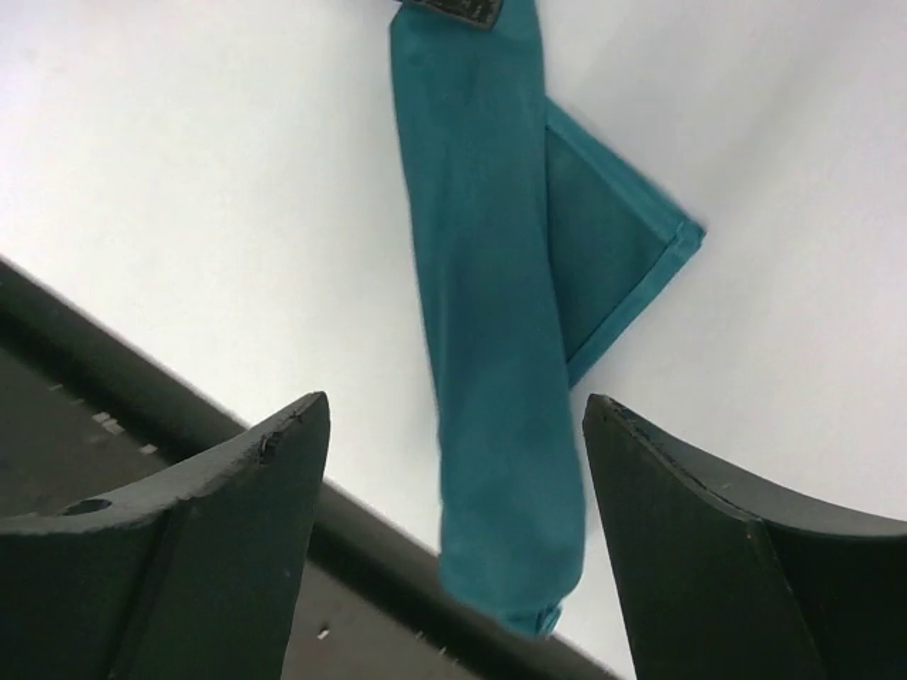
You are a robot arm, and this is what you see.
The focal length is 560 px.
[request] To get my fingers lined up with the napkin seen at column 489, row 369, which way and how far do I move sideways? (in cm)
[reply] Right 1.3 centimeters
